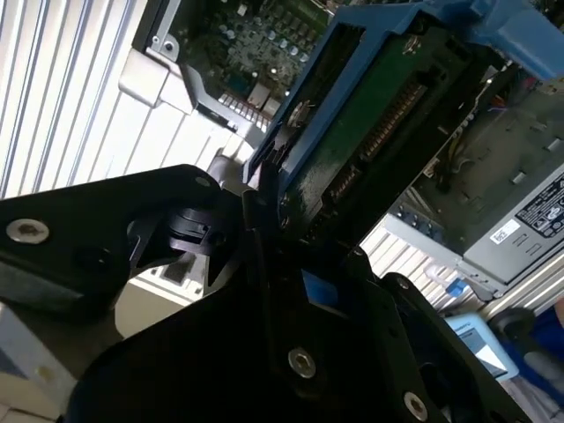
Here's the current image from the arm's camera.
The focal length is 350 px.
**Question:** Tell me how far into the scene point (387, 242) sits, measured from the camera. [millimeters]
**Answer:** It's about 528mm away.

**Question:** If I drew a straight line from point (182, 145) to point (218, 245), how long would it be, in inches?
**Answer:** My estimate is 15.1in.

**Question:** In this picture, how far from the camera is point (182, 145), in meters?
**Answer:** Depth: 0.467m.

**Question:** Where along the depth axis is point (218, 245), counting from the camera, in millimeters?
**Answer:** Around 112mm.

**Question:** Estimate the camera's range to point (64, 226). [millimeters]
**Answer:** Depth: 72mm.

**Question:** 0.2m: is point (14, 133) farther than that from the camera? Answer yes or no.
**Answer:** yes

